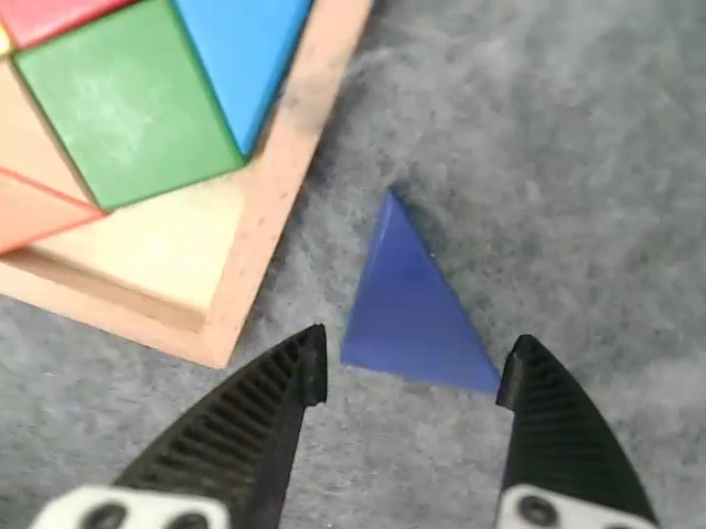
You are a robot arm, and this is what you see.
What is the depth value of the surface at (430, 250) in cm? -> 13 centimetres.
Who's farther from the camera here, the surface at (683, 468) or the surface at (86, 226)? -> The surface at (683, 468).
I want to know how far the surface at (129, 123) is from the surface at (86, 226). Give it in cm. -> 3 centimetres.
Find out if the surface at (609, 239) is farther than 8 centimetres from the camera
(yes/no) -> Yes.
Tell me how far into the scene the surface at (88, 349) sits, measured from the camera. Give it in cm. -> 15 centimetres.
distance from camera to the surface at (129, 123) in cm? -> 11 centimetres.
